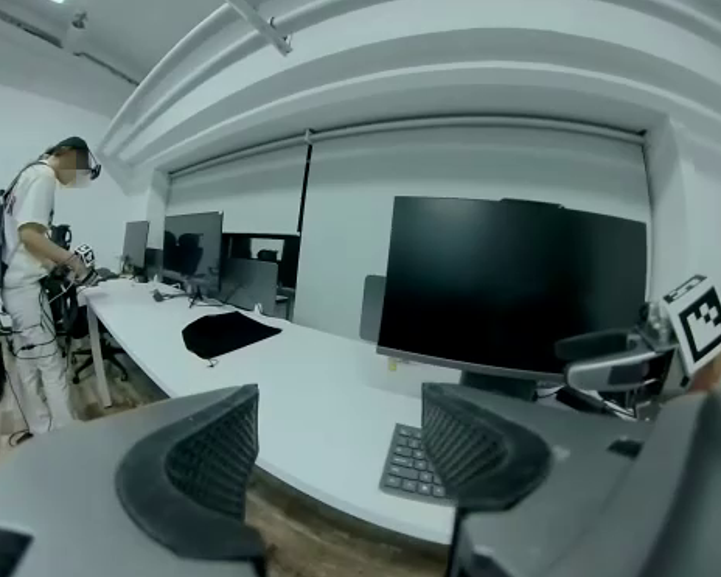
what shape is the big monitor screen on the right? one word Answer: Rectangular
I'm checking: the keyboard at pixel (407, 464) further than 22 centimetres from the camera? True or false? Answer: True.
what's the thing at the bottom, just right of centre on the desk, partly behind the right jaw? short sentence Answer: It's a dark computer keyboard.
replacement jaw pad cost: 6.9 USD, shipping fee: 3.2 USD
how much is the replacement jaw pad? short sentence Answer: The replacement jaw pad costs 6.9 USD.
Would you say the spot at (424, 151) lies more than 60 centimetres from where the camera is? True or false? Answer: True.
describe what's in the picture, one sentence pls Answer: A wide-angle view past two dark gripper jaws shows a long white desk with monitors, a keyboard and a black cloth, while a person in white stands at the far left end.
